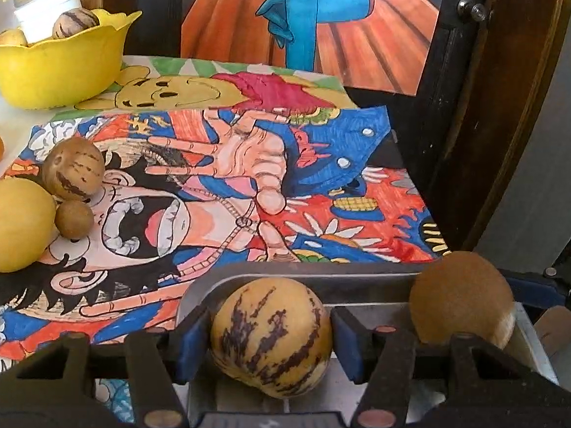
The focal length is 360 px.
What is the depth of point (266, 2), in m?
0.667
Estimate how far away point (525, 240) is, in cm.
63.4
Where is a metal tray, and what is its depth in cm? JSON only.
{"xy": [316, 277], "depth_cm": 19.9}
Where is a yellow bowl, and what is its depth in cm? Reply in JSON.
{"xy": [59, 65], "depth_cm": 31.7}
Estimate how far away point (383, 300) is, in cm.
20.2
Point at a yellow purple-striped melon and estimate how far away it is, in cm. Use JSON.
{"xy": [271, 334], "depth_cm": 12.0}
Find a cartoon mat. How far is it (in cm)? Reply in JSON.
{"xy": [217, 159], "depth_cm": 30.5}
